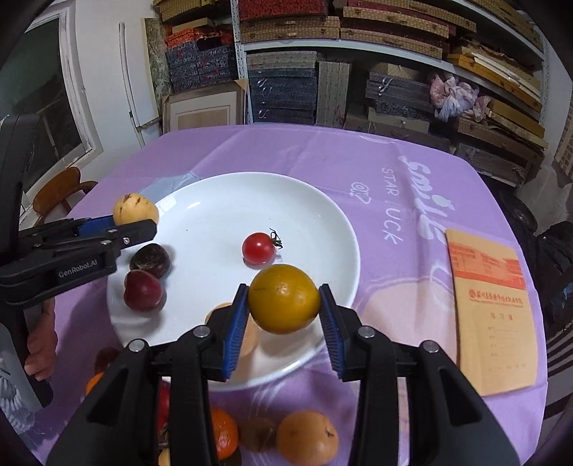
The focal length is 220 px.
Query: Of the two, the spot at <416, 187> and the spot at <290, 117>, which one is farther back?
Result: The spot at <290, 117>
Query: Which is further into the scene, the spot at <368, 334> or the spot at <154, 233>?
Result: The spot at <154, 233>
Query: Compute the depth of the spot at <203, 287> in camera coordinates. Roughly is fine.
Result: 0.20 m
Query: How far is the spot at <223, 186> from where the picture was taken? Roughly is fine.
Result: 0.28 m
